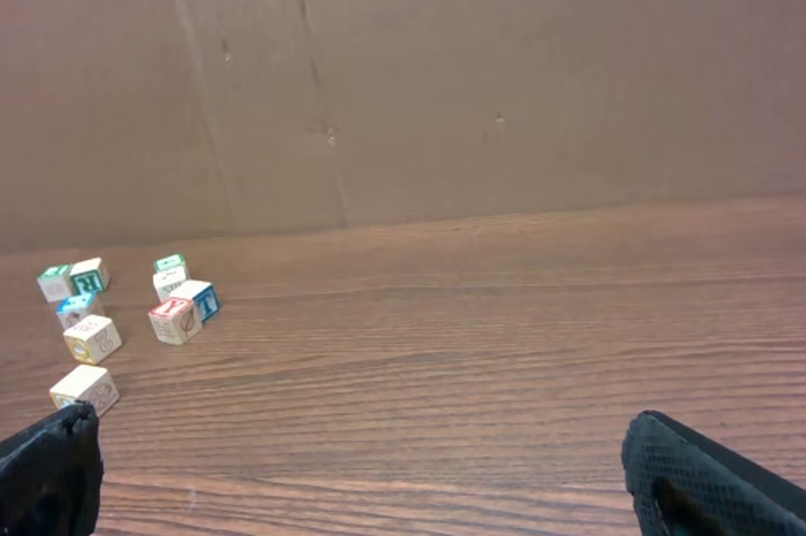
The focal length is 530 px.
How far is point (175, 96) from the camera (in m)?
0.62
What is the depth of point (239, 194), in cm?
66.5
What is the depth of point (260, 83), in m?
0.59
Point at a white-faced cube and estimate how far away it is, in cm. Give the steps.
Location: (173, 317)
Edges: (166, 300), (184, 341)
Size in pixels = √((184 − 166)² + (341 − 300)²) = 45 px
Physical size ≈ 4.1 cm
Depth = focal length × physical size ÷ size in pixels = 530 × 4.1 ÷ 45 = 48.3 cm
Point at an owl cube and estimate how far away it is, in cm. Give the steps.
Location: (91, 336)
Edges: (71, 351), (114, 327)
Size in pixels = √((114 − 71)² + (351 − 327)²) = 49 px
Physical size ≈ 4.2 cm
Depth = focal length × physical size ÷ size in pixels = 530 × 4.2 ÷ 49 = 45.4 cm
